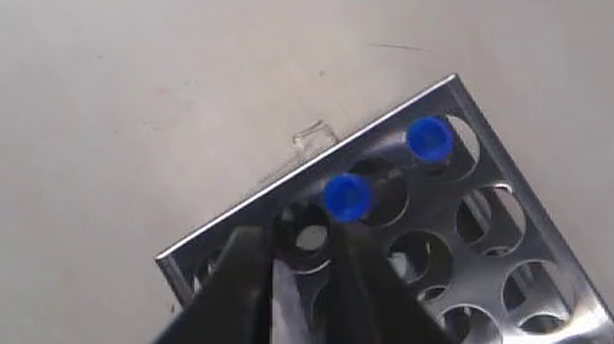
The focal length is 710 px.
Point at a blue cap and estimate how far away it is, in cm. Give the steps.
Pixel: (345, 197)
Opposite edges: (329, 211), (366, 183)
Size in pixels = √((366 − 329)² + (211 − 183)²) = 46 px
True size ≈ 1.3 cm
Depth = focal length × true size ÷ size in pixels = 710 × 1.3 ÷ 46 = 20.1 cm
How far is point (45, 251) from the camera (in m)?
0.299
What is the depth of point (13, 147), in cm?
30.6
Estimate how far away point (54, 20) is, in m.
0.315
